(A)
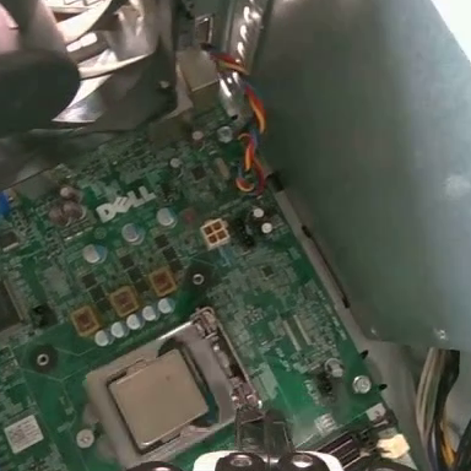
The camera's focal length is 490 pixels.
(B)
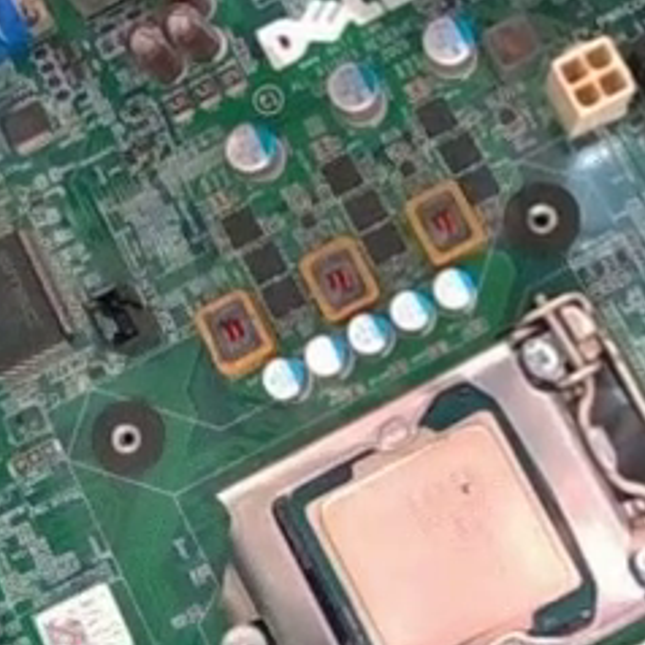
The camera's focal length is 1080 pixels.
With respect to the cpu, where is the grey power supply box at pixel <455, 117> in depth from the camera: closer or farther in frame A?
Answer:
Closer
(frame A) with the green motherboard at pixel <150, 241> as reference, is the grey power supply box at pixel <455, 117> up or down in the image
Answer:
Up
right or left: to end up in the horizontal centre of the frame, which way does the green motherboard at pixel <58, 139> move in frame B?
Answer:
Right
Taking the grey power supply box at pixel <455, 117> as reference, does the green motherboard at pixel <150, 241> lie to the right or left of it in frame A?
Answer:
Left
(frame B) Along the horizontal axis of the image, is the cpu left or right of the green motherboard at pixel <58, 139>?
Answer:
Right
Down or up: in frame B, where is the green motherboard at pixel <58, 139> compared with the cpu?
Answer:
Up
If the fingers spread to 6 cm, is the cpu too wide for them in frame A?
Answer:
No
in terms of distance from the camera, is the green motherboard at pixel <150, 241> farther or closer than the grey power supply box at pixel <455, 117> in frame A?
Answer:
Farther
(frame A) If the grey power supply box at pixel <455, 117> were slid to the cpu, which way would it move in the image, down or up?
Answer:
Down
